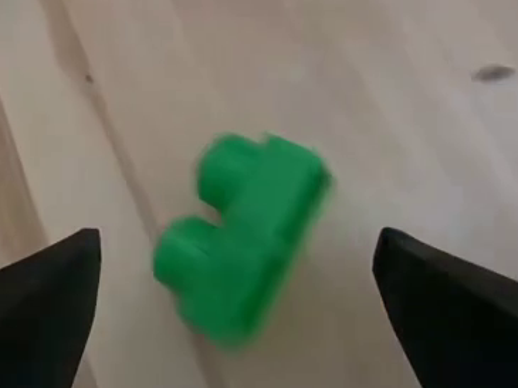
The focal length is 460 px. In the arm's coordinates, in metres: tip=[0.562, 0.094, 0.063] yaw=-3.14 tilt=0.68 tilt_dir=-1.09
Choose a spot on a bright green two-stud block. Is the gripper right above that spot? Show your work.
Bright green two-stud block: at (244, 235)
Going straight down, the gripper lands at: (264, 248)
Error right in the picture ≈ -0.006 m
Error up in the picture ≈ 0.004 m
Picture right, in the arm's axes = (cos(yaw), sin(yaw)) = (cos(-3.14), sin(-3.14)) = (-1.000, -0.002)
Picture up, in the arm's axes = (-sin(yaw), cos(yaw)) = (0.002, -1.000)
Move = error right × picture right + error up × picture up = -0.006 × (-1.000, -0.002) + 0.004 × (0.002, -1.000) = (0.006, -0.004) m
New position = tip + move = (0.562, 0.094) + (0.006, -0.004) = (0.568, 0.090) m
Length of the move = √(0.006² + (-0.004)²) = 0.007 m
Lined up (within 0.02 m)? 0.007 < 0.02, so yes
